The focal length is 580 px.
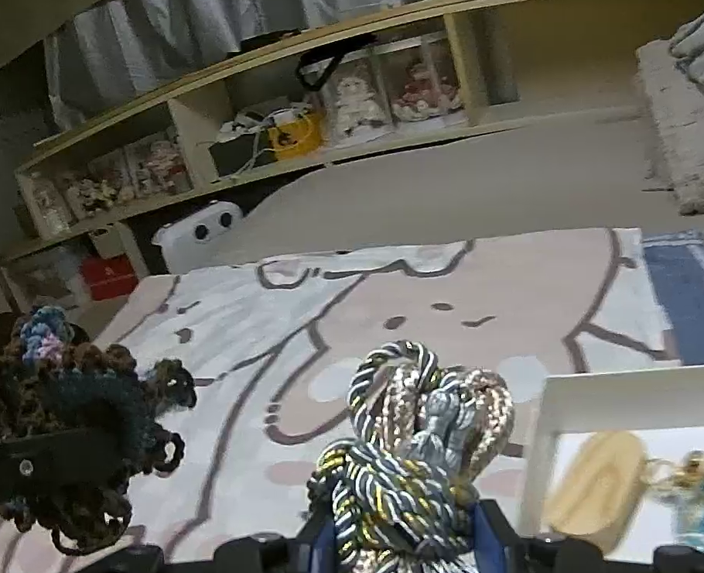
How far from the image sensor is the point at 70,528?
173 mm

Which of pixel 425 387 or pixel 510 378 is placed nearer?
pixel 425 387

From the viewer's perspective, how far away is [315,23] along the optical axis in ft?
4.680

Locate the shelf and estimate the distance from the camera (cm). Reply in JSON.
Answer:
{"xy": [323, 105], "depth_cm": 138.8}

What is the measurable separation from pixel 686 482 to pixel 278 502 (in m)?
0.283

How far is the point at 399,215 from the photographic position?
0.879m

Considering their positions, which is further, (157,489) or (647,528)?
(157,489)

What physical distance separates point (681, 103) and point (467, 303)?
49.4cm

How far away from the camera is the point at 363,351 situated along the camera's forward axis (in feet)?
1.828

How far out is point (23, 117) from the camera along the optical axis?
243.1 cm

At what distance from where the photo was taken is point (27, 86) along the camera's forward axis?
242.8cm

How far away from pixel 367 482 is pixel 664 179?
2.689 ft

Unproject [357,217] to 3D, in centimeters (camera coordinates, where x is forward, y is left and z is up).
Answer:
(92.9, -0.8, 11.1)

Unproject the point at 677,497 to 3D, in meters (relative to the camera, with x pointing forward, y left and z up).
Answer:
(0.277, -0.186, -0.117)

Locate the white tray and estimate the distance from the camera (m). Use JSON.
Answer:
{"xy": [563, 399], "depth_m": 0.367}

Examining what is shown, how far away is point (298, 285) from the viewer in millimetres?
734

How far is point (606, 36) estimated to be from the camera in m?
1.172

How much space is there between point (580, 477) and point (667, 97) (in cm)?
70.3
